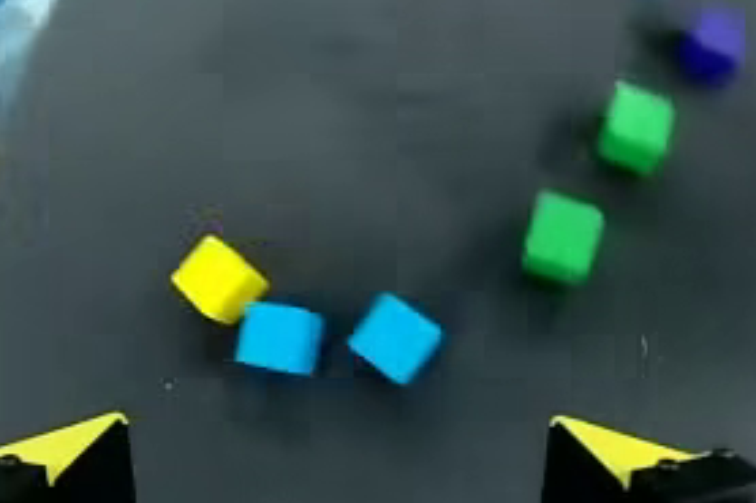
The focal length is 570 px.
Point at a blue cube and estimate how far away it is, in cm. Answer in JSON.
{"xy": [398, 338], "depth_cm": 24.8}
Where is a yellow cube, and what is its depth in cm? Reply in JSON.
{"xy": [216, 278], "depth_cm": 27.7}
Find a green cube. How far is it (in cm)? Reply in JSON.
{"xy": [561, 246], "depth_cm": 24.4}
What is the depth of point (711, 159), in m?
0.265
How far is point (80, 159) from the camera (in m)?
0.361
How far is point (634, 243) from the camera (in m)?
0.263
